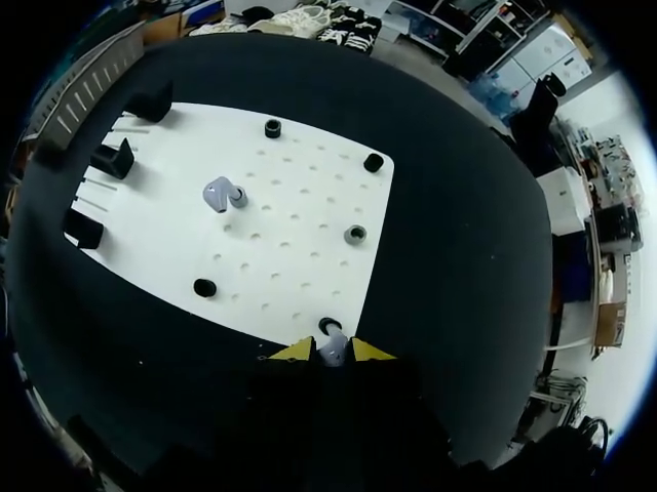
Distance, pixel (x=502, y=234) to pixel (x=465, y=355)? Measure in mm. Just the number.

148

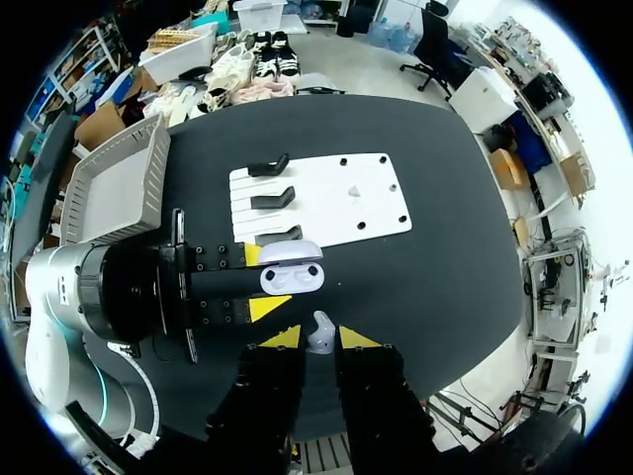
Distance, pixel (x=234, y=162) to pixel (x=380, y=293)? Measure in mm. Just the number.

344

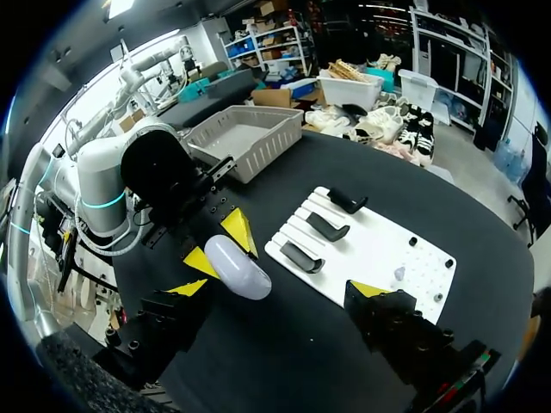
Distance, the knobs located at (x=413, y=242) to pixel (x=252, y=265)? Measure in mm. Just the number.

255

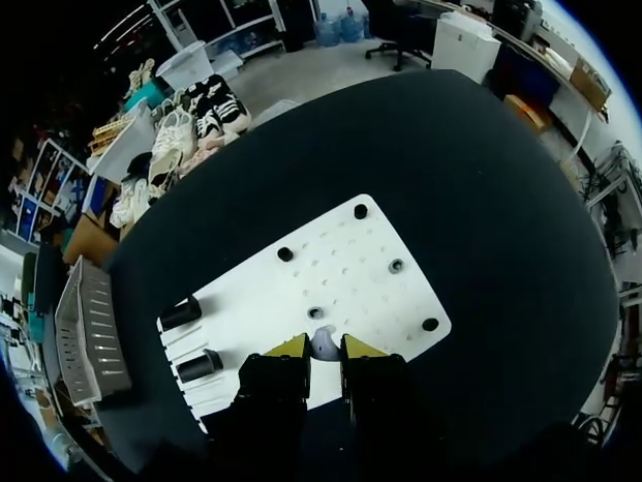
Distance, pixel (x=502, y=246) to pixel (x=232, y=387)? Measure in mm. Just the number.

323

